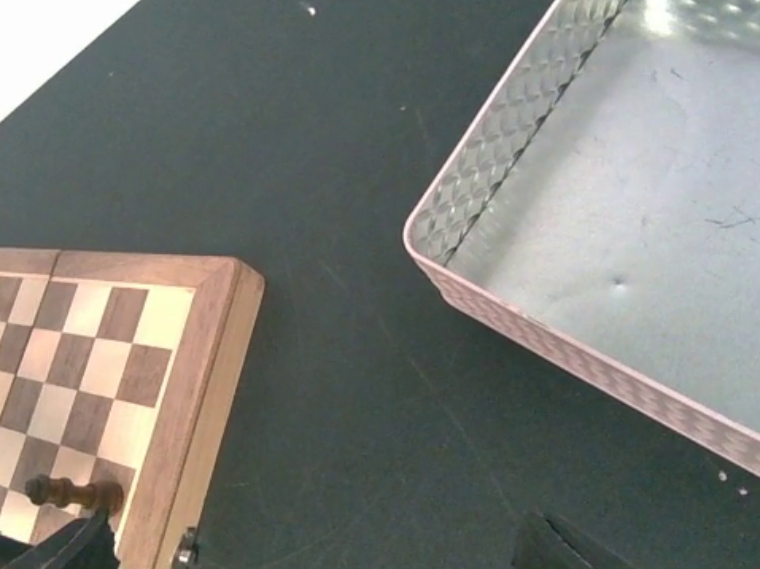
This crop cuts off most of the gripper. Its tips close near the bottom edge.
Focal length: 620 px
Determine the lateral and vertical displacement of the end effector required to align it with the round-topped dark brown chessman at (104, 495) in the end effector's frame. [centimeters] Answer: left: 9.7 / down: 12.6
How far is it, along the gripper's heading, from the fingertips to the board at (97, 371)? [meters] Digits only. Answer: 0.221
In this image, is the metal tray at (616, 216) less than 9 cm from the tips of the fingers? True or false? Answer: False
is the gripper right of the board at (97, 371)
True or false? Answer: True
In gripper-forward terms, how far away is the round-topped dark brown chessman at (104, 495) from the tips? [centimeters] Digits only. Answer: 15.8
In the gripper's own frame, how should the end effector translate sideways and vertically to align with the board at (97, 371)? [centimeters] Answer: left: 11.5 / down: 9.4
